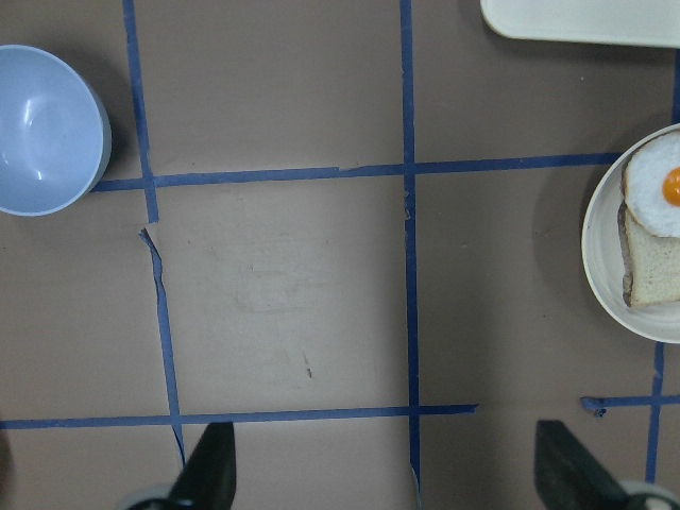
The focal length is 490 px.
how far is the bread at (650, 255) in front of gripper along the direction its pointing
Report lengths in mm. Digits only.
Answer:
289
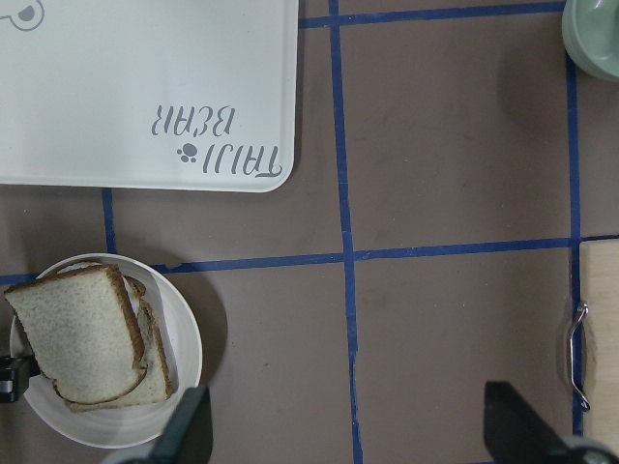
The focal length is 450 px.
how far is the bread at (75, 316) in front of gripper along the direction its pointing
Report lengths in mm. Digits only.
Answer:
263
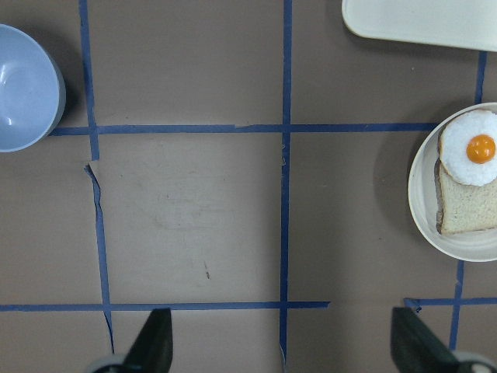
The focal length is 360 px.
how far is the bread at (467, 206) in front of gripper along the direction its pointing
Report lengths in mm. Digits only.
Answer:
296
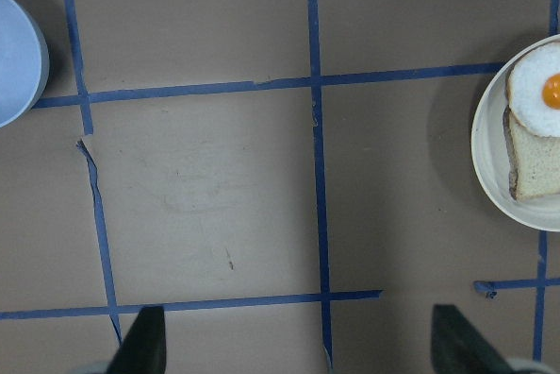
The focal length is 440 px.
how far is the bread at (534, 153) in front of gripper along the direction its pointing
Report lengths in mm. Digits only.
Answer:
287
